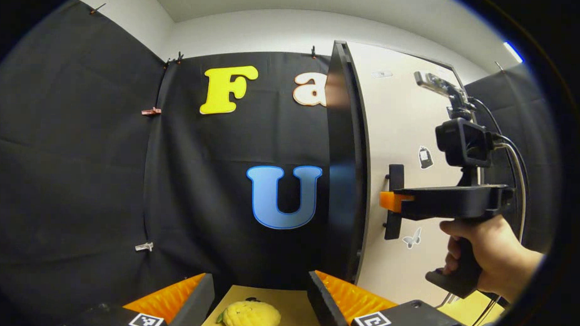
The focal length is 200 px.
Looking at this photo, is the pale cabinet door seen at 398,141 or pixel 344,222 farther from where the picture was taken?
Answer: pixel 344,222
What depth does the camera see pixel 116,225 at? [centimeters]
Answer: 52.2 cm
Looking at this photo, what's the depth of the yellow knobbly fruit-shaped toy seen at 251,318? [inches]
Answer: 16.1 in
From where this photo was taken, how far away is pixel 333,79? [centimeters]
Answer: 55.7 cm
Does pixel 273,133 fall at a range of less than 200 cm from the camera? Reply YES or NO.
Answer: YES
